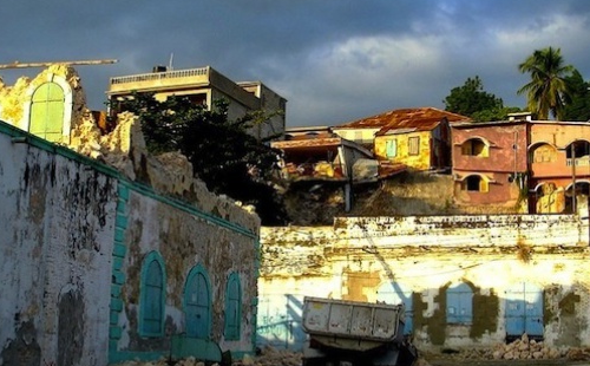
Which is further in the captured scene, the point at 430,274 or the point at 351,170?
the point at 351,170

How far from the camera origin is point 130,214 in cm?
1584

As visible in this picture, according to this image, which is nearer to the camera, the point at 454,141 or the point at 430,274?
the point at 430,274

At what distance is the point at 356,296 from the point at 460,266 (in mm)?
4377

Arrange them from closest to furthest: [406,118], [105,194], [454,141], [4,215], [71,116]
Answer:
[4,215] < [105,194] < [71,116] < [454,141] < [406,118]

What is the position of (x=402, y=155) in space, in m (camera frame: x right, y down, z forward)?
(6.59, -1.69, 50.30)

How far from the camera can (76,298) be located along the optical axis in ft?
45.2

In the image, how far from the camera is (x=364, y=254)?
34046mm

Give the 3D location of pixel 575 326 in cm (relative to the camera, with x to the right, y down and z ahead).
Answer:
(1060, 542, 3105)

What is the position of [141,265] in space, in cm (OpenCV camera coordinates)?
(-304, 162, 1627)

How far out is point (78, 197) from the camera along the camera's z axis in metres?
13.8

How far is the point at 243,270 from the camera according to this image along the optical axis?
23325 millimetres

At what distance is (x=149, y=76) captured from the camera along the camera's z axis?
5289cm

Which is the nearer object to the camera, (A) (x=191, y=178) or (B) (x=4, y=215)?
(B) (x=4, y=215)

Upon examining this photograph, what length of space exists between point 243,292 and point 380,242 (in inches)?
467

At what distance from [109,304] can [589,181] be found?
36485 mm

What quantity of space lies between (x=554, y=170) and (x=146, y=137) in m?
23.0

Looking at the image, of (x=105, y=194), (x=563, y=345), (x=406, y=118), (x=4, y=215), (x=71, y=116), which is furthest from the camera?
(x=406, y=118)

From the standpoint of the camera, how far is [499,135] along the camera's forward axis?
155 ft

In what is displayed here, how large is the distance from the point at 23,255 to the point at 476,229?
23726 millimetres

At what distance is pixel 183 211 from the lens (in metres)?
18.6

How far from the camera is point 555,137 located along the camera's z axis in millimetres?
46324

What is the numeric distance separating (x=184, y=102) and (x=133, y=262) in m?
23.9
